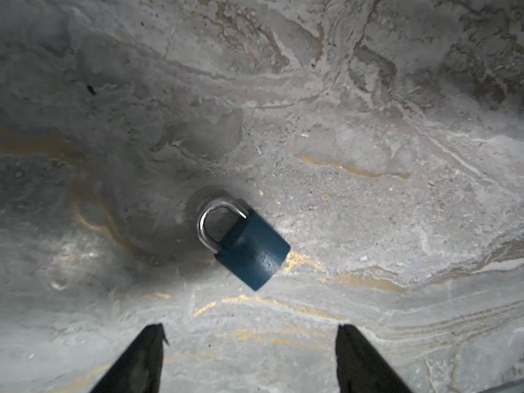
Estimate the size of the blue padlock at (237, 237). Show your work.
Physical span ≈ 4.0 cm
Edges: (203, 208), (276, 270)
Span in pixels = √((276 - 203)² + (270 - 208)²) = 96 px
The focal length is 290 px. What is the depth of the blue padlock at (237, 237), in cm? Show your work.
Depth = focal length · physical span / span in pixels = 290 · 4.0 / 96 = 12.1 cm
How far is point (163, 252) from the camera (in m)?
0.12
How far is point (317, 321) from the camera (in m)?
0.15
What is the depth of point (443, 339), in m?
0.19
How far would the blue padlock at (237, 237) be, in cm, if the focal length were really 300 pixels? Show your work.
Depth = focal length · physical span / span in pixels = 300 · 4.0 / 96 = 12.5 cm
